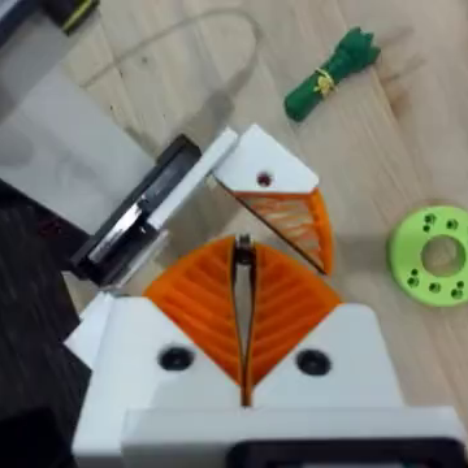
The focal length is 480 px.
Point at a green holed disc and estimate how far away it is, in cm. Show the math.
Position in the image: (440, 291)
Edge pixels: (442, 206), (442, 306)
Apparent size = 306 − 206 = 100 px
Physical size ≈ 8.8 cm
Distance from the camera = focal length × physical size ÷ apparent size = 480 × 8.8 ÷ 100 = 42.2 cm
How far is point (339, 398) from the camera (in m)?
0.12
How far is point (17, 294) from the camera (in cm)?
144.2
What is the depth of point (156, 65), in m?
0.47
